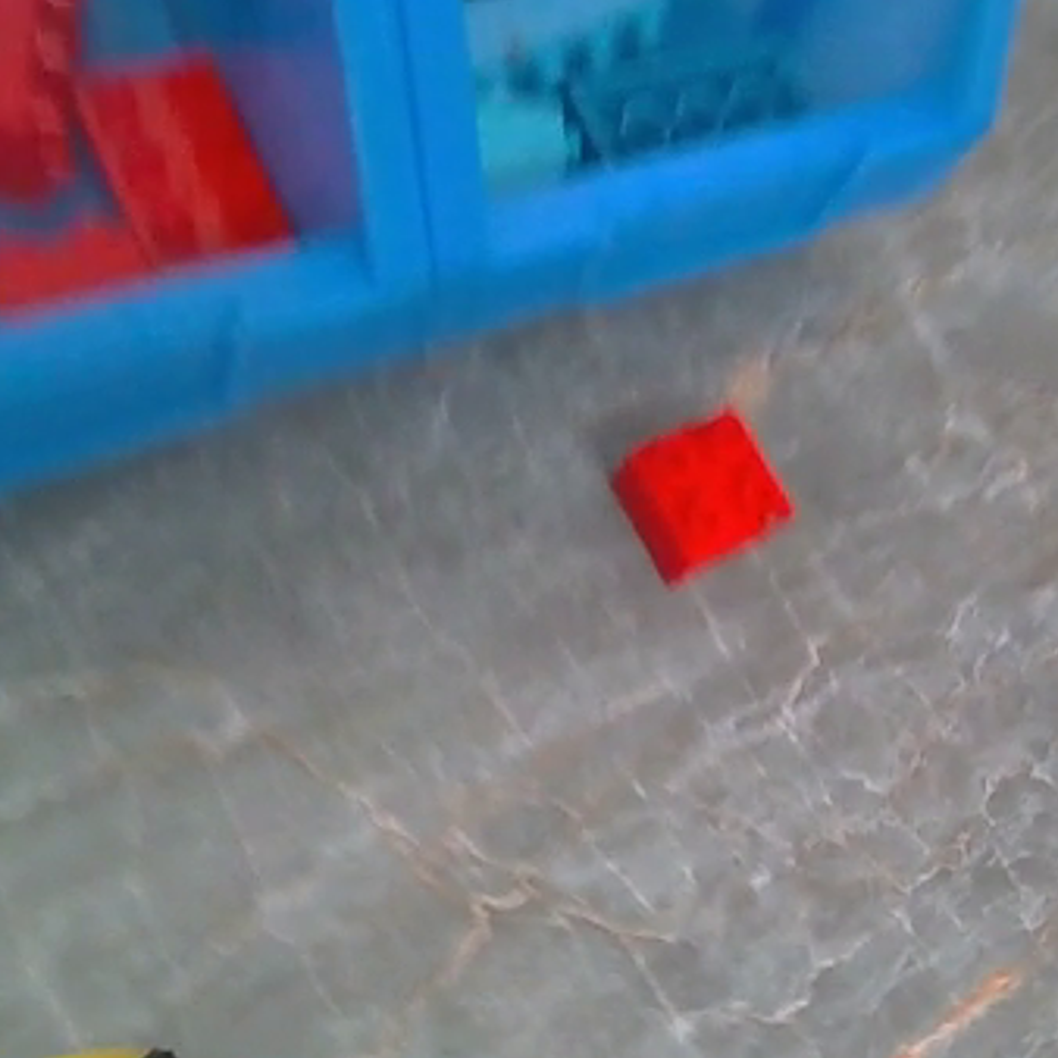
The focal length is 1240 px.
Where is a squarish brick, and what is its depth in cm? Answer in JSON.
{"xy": [702, 499], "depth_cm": 29.7}
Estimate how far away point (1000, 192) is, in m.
0.38
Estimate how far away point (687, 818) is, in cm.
29.5
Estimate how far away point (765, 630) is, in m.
0.31
